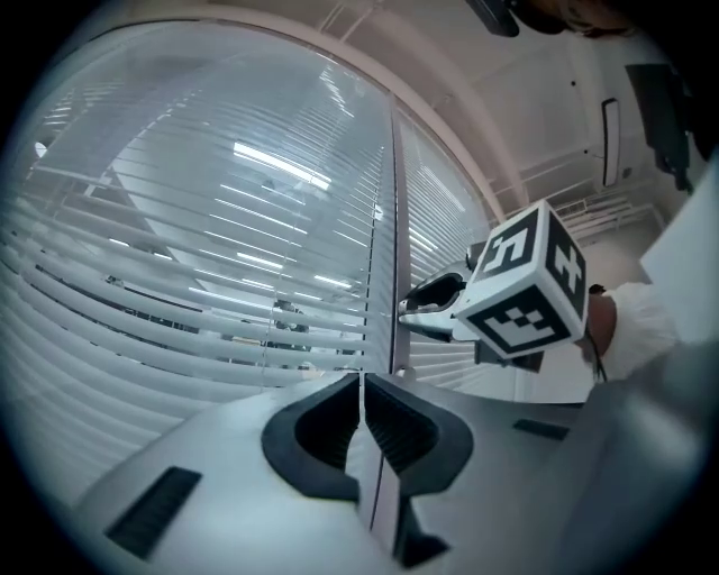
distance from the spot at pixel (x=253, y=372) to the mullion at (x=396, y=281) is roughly 8.8 inches
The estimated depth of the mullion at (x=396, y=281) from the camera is 10.3 inches.
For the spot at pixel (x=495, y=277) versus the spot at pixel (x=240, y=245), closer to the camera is the spot at pixel (x=495, y=277).
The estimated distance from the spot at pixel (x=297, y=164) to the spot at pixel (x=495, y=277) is 11.6 inches.
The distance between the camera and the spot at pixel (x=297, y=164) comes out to 8.7 inches.
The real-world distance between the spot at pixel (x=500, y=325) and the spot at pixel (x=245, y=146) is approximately 14.0 inches.
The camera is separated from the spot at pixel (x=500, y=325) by 3.3 inches.
